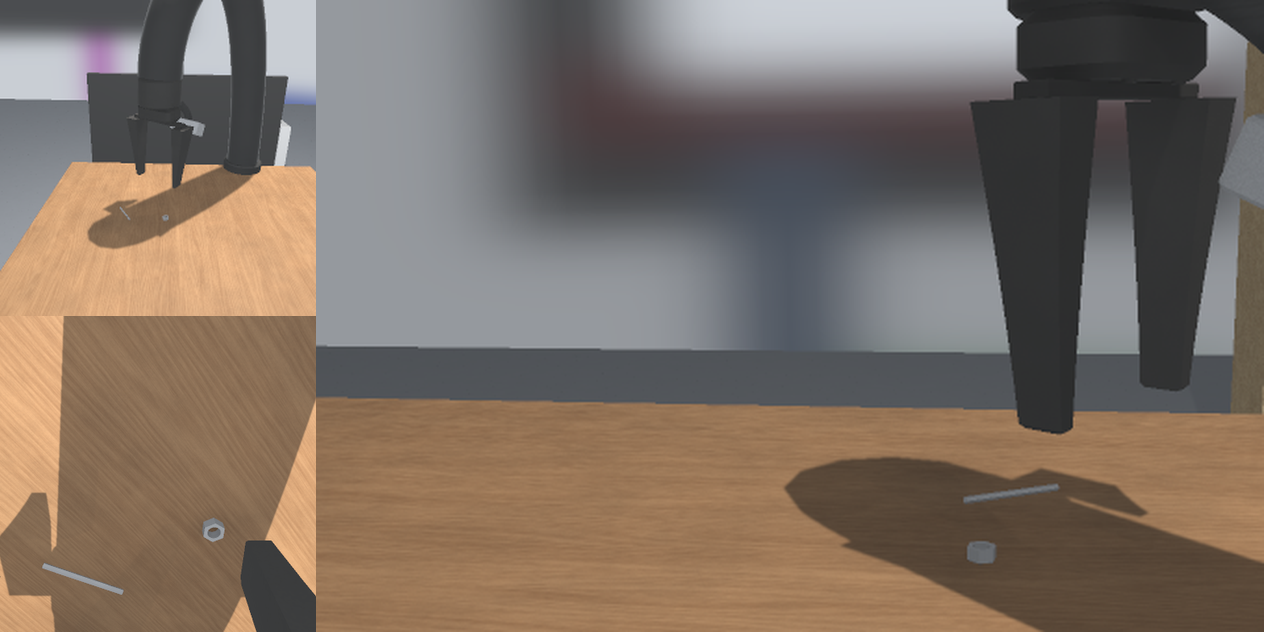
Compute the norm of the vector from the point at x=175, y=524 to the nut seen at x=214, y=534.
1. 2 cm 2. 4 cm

1. 2 cm

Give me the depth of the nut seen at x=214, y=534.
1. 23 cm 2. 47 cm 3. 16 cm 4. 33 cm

3. 16 cm

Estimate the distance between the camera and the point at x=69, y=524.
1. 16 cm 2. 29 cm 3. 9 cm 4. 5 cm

1. 16 cm

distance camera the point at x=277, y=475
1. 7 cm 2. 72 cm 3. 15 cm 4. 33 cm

3. 15 cm

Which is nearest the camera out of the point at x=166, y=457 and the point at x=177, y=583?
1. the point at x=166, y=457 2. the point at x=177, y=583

1. the point at x=166, y=457

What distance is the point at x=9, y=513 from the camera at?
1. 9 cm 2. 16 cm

2. 16 cm

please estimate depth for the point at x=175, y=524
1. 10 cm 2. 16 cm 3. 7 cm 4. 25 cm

2. 16 cm

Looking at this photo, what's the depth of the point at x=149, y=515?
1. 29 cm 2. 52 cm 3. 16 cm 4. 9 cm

3. 16 cm

